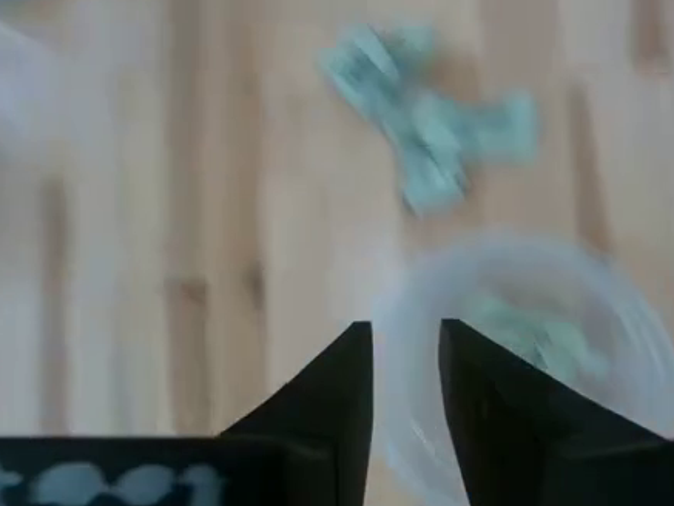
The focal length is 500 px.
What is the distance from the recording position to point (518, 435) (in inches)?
2.49

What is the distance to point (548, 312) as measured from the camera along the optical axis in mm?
246

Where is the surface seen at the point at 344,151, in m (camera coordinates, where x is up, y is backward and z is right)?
(0.060, -0.298, 0.005)

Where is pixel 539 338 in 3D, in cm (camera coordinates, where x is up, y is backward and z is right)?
(-4.3, -24.4, 10.1)

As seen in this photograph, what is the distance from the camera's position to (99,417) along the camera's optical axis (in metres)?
0.367

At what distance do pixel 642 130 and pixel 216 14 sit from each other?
274mm

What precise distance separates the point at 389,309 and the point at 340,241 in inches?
1.96

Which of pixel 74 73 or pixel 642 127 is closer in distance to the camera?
pixel 642 127

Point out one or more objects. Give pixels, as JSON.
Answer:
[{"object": "bin", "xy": [546, 367]}]

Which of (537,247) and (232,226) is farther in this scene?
(232,226)

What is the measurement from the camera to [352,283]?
0.956 feet

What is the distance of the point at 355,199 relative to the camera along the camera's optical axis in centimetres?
29.3

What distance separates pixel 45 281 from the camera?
39.8 centimetres

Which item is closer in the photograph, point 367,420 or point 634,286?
point 367,420

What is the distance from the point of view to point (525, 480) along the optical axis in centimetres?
6.2

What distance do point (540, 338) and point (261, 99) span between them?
0.221m

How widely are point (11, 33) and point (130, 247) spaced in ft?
0.751

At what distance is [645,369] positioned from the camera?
227 mm
